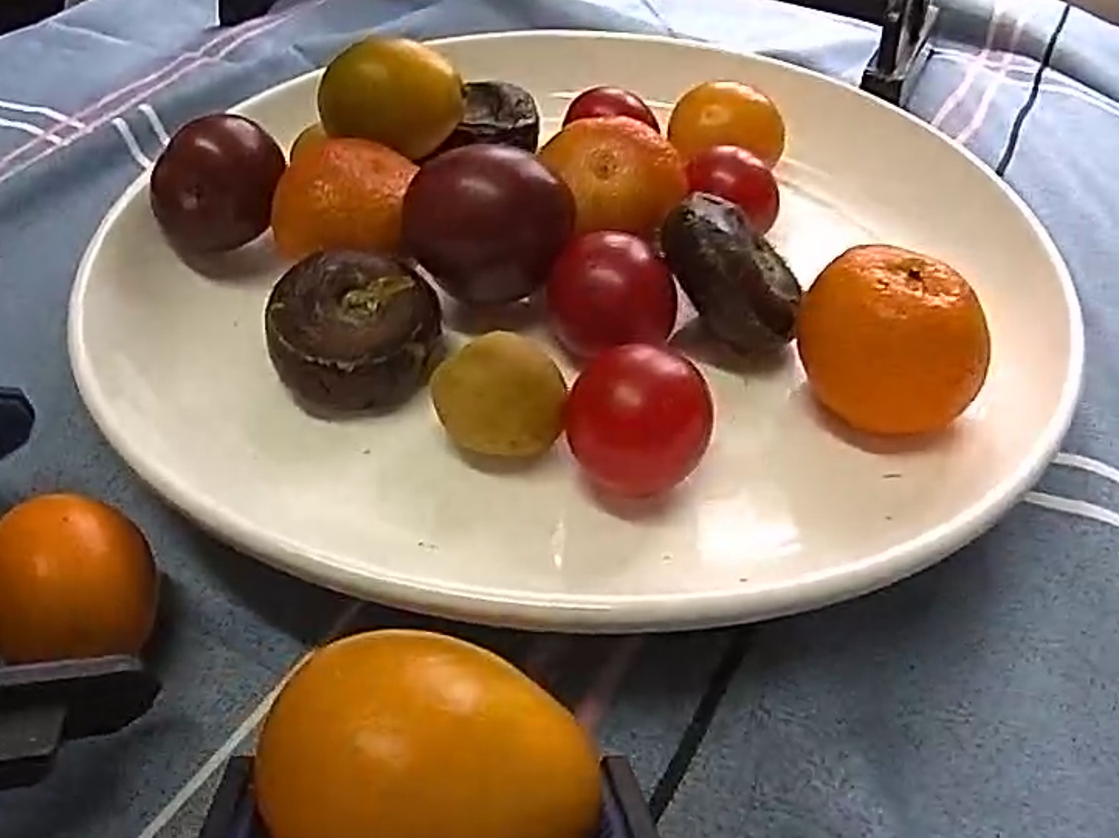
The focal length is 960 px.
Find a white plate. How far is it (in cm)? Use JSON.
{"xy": [792, 511], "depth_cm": 18.9}
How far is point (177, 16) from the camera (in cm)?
46.3
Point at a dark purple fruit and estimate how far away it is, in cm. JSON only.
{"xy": [214, 175], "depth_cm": 23.7}
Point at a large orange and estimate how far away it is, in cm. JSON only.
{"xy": [422, 776], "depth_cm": 9.9}
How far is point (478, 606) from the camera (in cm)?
14.8
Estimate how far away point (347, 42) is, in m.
0.382
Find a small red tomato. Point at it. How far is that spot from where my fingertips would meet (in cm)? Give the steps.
Where the fingertips would meet: at (441, 805), depth ≈ 12.9 cm
Small red tomato: at (637, 414), depth ≈ 18.0 cm
Ahead = object depth - fingertip depth = 18.0 - 12.9 = 5.1 cm
Right of the fingertips ≈ 3.8 cm
Down from the fingertips ≈ -6.1 cm
Straight-line distance = √(ahead² + right² + down²) = √(5.1² + 3.8² + (-6.1)²) = 8.8 cm
